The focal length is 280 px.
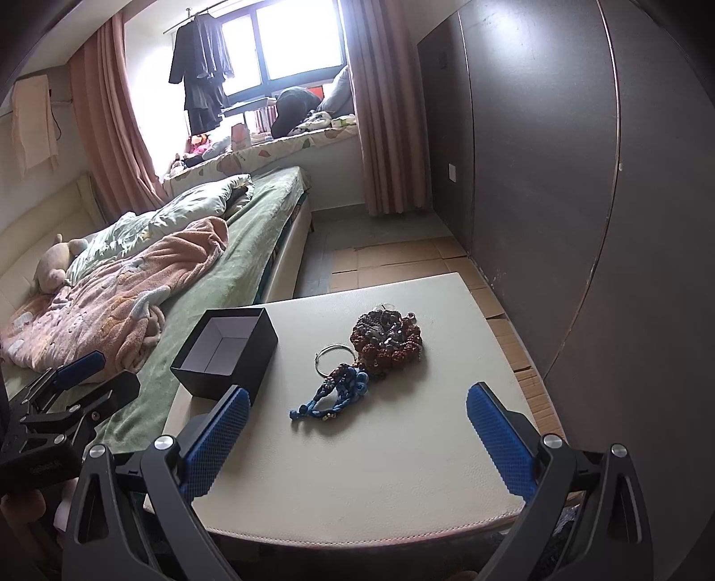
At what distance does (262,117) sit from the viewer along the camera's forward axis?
1994mm

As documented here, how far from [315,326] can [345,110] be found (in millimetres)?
1799

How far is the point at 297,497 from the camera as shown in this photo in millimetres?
210

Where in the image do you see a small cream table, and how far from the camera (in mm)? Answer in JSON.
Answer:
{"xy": [366, 464], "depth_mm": 232}

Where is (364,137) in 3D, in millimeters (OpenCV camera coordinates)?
(44, -989, 1400)

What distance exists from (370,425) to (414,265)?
1.123 metres

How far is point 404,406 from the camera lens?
0.909 ft

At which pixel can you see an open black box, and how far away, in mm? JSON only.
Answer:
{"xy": [226, 352], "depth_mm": 375}

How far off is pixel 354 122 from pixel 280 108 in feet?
2.160

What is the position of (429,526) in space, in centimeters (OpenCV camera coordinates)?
(6.1, 18.9, 17.3)

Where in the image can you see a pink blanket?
(111, 303)

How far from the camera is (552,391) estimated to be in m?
0.643

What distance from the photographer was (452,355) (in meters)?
0.315

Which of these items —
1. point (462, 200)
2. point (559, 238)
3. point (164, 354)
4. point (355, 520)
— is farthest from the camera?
point (462, 200)

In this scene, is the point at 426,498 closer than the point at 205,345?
Yes

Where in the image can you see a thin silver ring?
(335, 355)

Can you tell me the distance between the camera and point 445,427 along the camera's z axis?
0.247 m

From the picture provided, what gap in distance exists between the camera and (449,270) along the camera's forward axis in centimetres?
122.7

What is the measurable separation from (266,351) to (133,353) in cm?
28.7

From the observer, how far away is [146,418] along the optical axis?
11.50 inches

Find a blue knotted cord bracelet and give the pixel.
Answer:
[332,396]

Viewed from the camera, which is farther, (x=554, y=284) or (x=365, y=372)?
(x=554, y=284)
